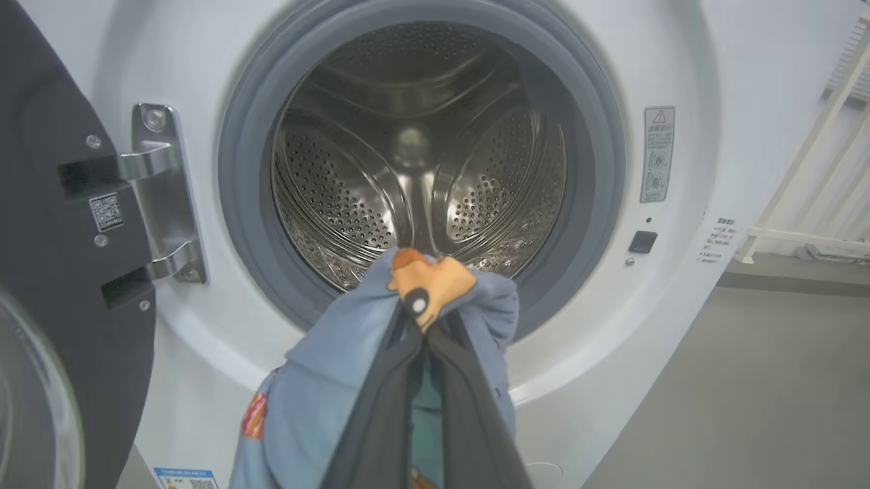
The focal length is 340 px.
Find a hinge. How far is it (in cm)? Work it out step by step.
Pixel: (152, 168)
Opposite edges: (140, 103), (172, 276)
Apparent size = √((172 - 140)² + (276 - 103)²) = 176 px
Physical size ≈ 11.3 cm
Depth = focal length × physical size / apparent size = 340 × 11.3 / 176 = 21.8 cm
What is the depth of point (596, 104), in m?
0.239
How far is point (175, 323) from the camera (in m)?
0.272
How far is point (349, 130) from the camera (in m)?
0.495
